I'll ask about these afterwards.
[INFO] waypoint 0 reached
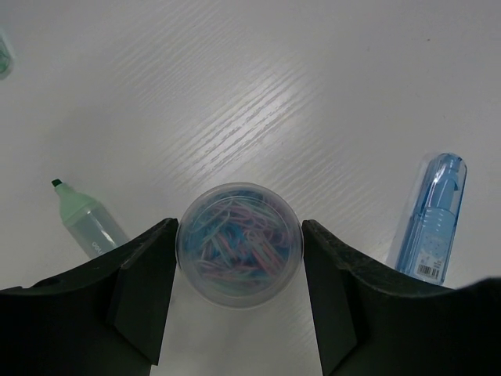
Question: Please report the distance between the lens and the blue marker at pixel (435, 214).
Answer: 7.1 inches

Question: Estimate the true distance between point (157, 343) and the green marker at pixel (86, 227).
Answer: 3.7 inches

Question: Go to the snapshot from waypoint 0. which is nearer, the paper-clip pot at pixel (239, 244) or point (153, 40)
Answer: The paper-clip pot at pixel (239, 244)

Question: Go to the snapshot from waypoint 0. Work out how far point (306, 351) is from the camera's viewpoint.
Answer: 7.3 inches

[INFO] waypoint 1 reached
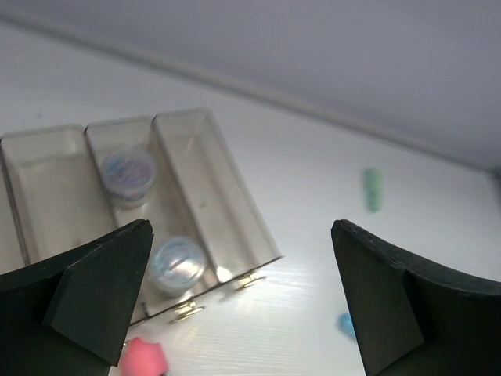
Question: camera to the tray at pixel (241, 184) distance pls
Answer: 17.8 inches

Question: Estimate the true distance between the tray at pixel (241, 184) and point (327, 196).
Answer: 6.1 inches

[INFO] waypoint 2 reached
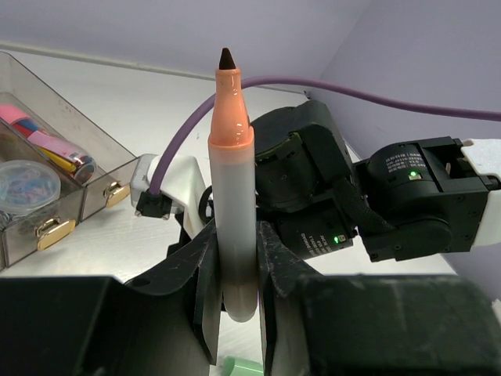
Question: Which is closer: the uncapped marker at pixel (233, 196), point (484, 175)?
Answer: The uncapped marker at pixel (233, 196)

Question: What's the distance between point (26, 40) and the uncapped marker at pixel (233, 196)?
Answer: 24.3 inches

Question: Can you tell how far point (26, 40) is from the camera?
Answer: 20.2 inches

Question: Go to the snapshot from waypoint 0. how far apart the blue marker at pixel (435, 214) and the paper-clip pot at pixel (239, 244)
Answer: 4.9 inches

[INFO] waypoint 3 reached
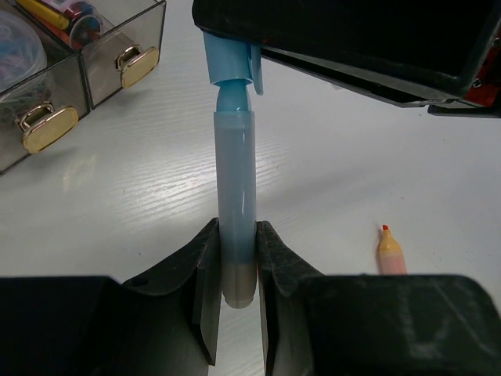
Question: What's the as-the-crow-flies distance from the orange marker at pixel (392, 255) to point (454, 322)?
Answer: 11.0 inches

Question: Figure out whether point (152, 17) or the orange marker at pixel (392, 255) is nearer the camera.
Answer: Point (152, 17)

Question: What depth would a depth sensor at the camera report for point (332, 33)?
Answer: 3.2 inches

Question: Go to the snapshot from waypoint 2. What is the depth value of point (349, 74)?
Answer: 34.2 inches

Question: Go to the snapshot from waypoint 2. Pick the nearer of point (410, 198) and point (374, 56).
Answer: Point (410, 198)

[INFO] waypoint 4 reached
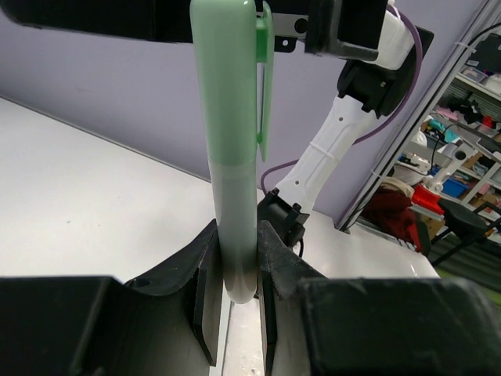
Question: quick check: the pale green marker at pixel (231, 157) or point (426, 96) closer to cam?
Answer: The pale green marker at pixel (231, 157)

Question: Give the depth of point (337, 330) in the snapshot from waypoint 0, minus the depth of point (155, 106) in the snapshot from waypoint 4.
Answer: -26.2 inches

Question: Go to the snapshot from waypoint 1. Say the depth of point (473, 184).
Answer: 27.3 inches

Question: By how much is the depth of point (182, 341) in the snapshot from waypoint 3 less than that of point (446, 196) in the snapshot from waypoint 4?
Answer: 145.4 inches

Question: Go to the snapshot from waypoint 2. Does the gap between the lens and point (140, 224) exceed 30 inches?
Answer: No

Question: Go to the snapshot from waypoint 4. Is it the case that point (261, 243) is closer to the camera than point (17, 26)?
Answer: Yes

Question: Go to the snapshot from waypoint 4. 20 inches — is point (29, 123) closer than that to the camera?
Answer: No

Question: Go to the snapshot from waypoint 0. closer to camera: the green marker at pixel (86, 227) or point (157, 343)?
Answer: Point (157, 343)

